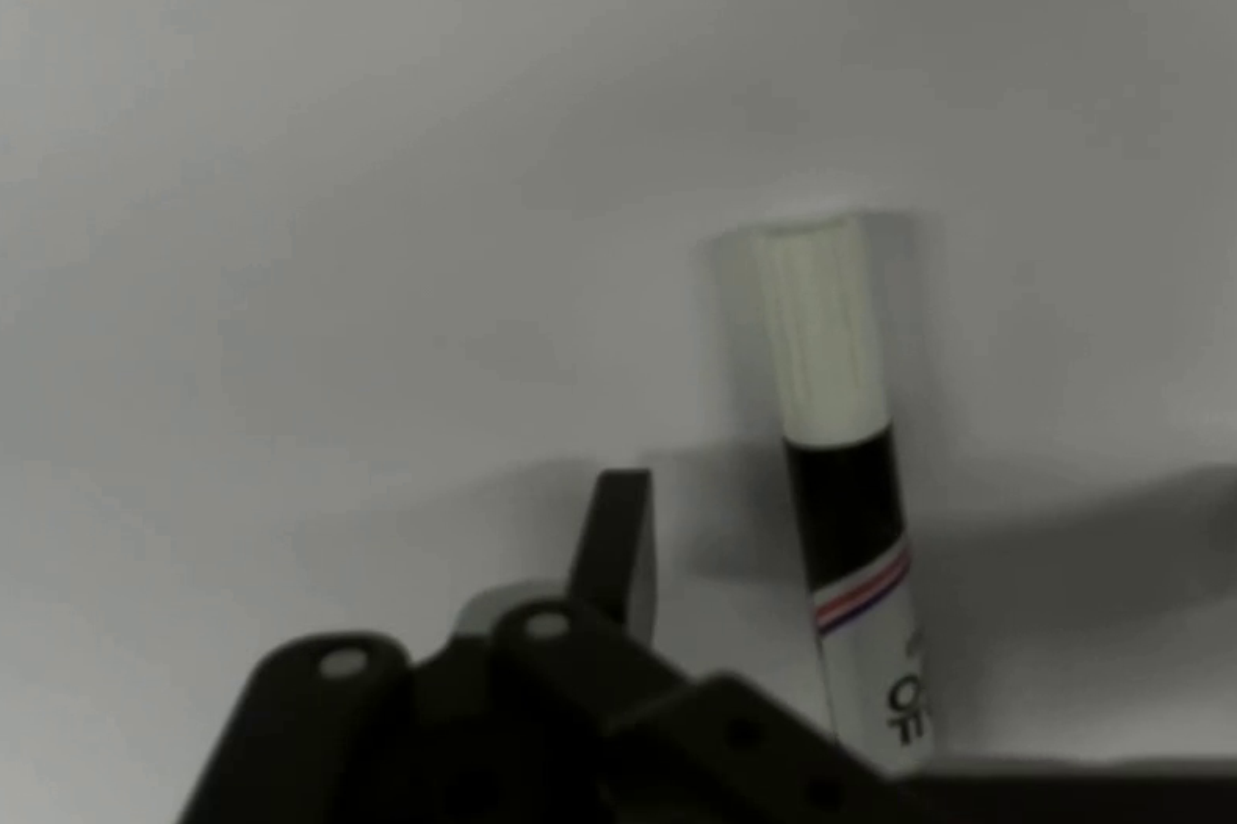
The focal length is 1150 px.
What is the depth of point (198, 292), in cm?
16.4
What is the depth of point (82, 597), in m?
0.181
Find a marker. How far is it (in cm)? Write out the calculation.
Pixel: (813, 284)
Opposite edges: (794, 506), (899, 489)
Apparent span = √((899 - 794)² + (506 - 489)²) = 106 px
Actual span ≈ 1.5 cm
Depth = focal length · actual span / apparent span = 1150 · 1.5 / 106 = 16.3 cm
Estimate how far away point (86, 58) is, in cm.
15.3
